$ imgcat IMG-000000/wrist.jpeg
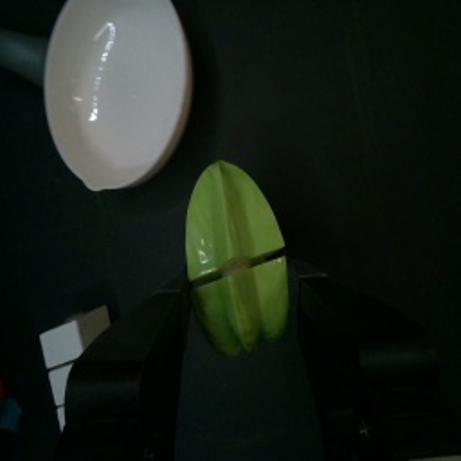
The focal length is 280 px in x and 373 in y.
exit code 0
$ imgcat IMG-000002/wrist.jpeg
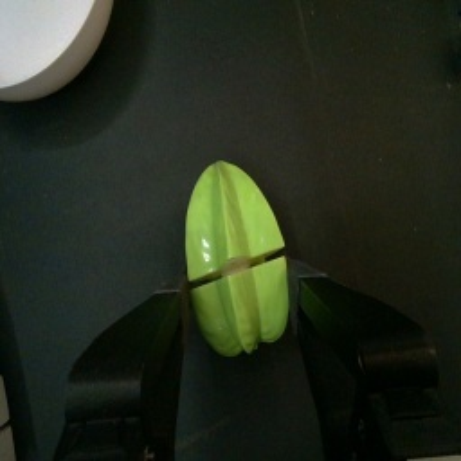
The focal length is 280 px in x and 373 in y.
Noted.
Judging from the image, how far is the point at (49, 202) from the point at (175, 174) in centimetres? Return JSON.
{"value_cm": 7.2}
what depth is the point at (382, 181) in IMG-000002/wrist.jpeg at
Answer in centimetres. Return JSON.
{"value_cm": 15.8}
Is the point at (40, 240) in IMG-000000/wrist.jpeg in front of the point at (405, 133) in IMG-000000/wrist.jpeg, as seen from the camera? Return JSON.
{"value": false}
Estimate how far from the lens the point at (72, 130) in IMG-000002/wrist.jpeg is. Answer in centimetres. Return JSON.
{"value_cm": 15.7}
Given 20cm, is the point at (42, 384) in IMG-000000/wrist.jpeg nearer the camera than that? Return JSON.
{"value": false}
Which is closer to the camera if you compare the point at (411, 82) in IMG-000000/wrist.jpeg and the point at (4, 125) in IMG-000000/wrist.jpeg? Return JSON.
{"value": "point at (411, 82) in IMG-000000/wrist.jpeg"}
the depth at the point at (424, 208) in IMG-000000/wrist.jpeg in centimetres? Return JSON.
{"value_cm": 18.1}
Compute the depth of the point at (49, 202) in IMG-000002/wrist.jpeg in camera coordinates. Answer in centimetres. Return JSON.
{"value_cm": 15.7}
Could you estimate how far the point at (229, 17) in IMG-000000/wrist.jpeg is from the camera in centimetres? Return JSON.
{"value_cm": 20.8}
